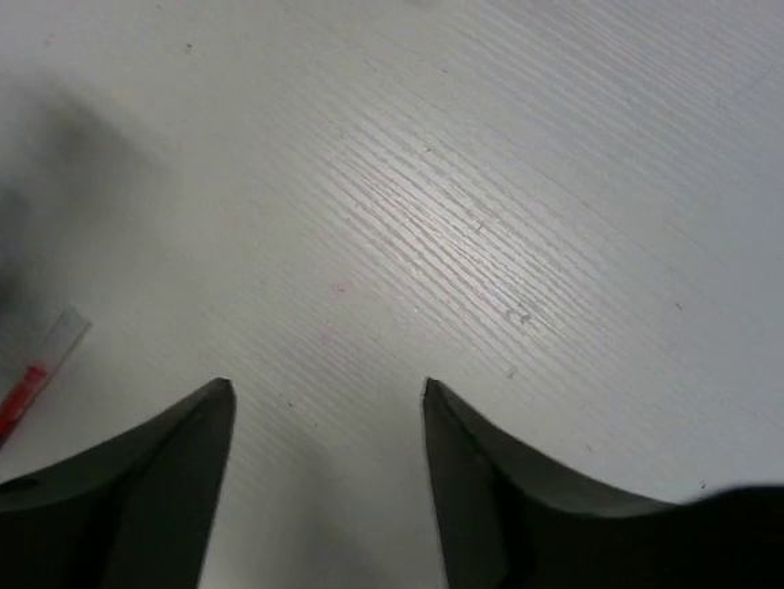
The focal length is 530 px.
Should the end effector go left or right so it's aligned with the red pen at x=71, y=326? left
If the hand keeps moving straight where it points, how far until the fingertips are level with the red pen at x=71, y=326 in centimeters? 7.0 cm
